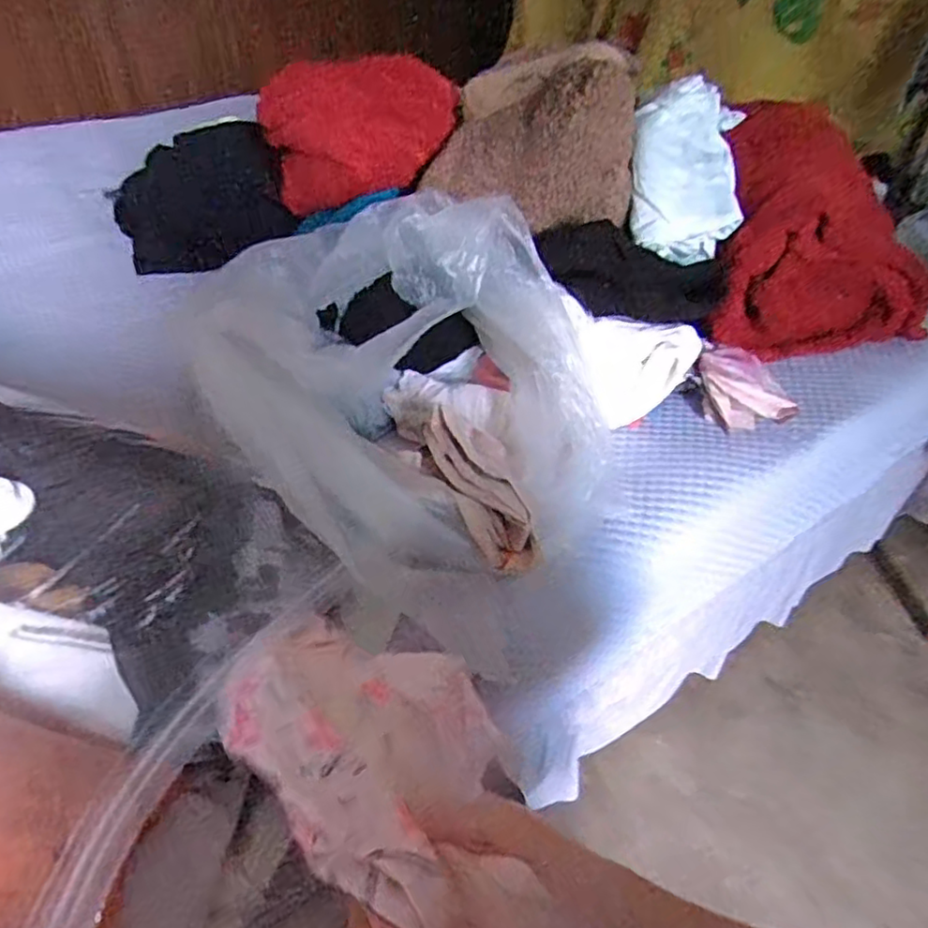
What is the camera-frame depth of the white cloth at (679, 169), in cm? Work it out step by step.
Edge pixels: (687, 76), (684, 266)
Real size parallel to the image plane ~ 25.0 cm
Apparent size = sqrt((687 - 684)**2 + (266 - 76)**2) = 190 px
Focal length ~ 670 px
Distance = focal length * real size / apparent size = 670 * 25.0 / 190 = 88.2 cm
